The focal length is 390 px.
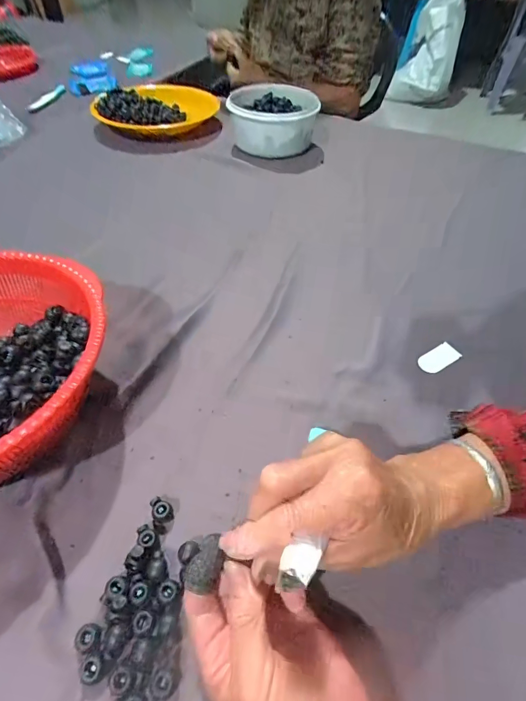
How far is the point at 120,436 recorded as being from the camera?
34.5cm

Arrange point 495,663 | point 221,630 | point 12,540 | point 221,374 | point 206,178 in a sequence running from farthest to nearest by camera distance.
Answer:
point 206,178, point 221,374, point 12,540, point 495,663, point 221,630

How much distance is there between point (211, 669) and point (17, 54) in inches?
53.33

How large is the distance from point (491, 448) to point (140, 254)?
1.147 metres

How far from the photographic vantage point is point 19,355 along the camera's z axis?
316 mm

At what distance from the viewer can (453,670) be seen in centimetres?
24.4

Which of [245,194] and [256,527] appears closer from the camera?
[256,527]

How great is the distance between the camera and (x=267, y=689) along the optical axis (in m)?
0.186

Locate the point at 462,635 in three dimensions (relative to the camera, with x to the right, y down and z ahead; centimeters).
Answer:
(13.1, 18.8, 25.9)

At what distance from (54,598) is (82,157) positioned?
101.3cm

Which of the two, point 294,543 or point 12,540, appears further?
point 12,540

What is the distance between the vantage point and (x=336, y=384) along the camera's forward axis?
0.389 meters

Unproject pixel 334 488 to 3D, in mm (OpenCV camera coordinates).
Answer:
(37, 72, 205)

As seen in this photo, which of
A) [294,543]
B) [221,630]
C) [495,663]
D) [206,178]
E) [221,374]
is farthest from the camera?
[206,178]

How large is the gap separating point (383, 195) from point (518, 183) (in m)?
0.325

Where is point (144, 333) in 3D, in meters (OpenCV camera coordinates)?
(-0.125, -0.018, 0.412)

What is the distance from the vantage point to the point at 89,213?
3.653ft

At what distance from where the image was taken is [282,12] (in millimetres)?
819

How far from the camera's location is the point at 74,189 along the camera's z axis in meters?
1.055

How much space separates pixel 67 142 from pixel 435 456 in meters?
1.070

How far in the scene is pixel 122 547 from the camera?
0.941 feet

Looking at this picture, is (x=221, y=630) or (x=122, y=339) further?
(x=122, y=339)

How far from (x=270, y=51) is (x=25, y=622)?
3.581 feet
